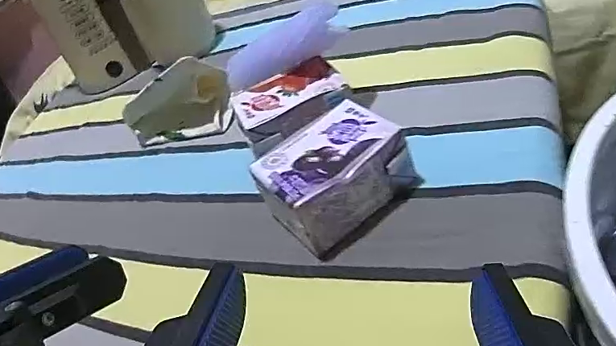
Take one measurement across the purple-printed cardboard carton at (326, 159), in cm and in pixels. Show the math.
Actual size ≈ 5.9 cm
Edges: (303, 129), (371, 216)
Size in pixels = √((371 - 303)² + (216 - 129)²) = 110 px
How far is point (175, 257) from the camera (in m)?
0.279
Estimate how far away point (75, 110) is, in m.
0.515
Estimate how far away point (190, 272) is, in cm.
26.6
